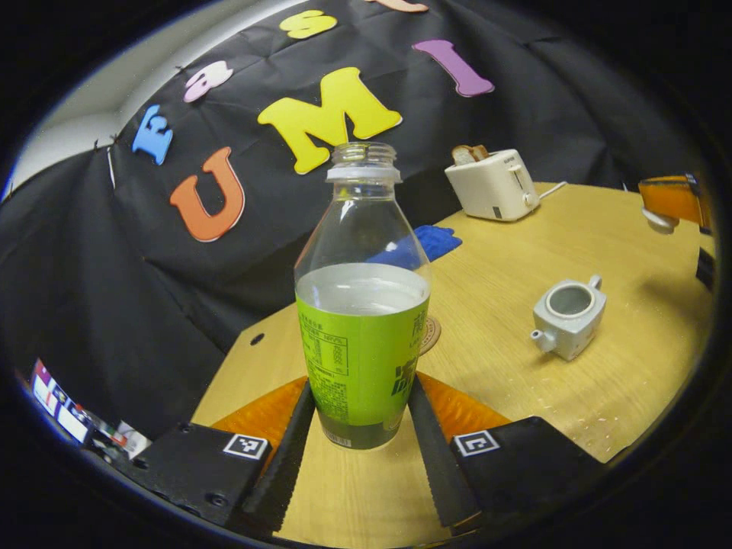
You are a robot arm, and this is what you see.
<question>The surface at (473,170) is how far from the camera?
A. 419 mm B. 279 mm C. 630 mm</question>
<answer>A.</answer>
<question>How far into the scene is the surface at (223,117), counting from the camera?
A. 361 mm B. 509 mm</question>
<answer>B.</answer>
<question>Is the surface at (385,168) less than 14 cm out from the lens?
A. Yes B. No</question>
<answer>A.</answer>
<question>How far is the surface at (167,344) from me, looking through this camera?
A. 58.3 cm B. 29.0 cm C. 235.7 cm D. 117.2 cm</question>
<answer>A.</answer>
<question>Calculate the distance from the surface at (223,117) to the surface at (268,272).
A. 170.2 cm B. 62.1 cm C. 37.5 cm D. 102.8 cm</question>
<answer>B.</answer>
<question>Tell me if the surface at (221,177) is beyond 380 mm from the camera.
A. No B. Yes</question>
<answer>B.</answer>
